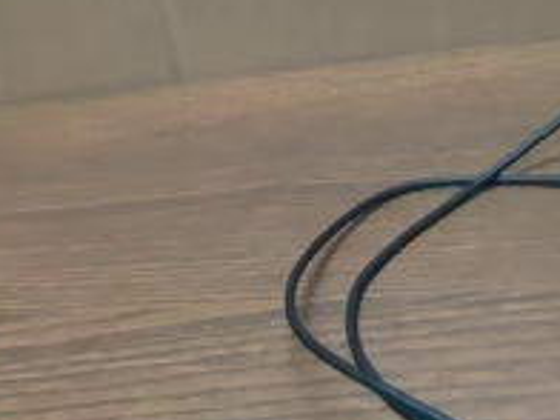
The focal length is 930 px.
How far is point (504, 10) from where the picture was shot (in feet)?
1.98

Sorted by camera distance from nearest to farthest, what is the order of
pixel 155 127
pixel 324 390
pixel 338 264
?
pixel 324 390 → pixel 338 264 → pixel 155 127

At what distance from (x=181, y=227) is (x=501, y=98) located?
0.671ft

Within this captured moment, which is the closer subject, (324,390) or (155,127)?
(324,390)

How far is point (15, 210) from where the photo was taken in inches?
21.11

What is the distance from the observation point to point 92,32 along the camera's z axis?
64.4cm

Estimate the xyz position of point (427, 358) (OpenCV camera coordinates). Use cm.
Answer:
(5.6, 5.7, 37.9)

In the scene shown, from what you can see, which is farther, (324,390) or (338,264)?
(338,264)

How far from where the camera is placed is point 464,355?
37.8 cm

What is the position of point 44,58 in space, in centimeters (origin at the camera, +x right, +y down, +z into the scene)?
(-17.3, -11.0, 65.9)

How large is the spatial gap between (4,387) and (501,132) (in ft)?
0.96

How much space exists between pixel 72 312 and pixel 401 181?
18.0 cm

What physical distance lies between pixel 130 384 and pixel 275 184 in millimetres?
158

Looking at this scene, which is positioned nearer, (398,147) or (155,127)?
(398,147)

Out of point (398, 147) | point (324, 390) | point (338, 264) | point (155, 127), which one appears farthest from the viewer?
point (155, 127)

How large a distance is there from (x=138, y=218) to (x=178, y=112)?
12.8cm

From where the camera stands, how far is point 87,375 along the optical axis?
402 mm

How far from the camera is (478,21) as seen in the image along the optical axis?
0.61 meters

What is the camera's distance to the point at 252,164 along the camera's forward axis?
0.53 meters

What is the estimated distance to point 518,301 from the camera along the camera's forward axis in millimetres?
399

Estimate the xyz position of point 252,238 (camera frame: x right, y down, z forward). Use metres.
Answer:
(-0.015, 0.013, 0.469)

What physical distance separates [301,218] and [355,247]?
4.1 centimetres

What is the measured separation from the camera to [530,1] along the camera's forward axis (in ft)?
1.96
